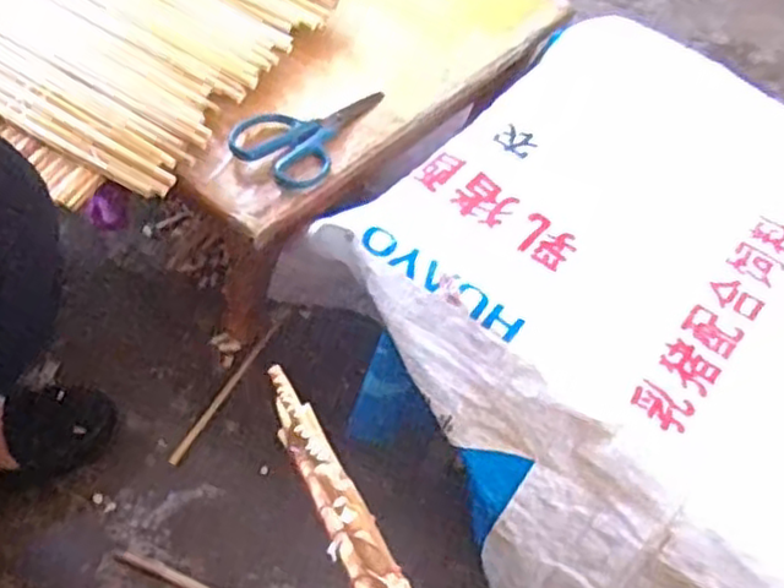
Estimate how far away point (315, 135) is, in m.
0.80
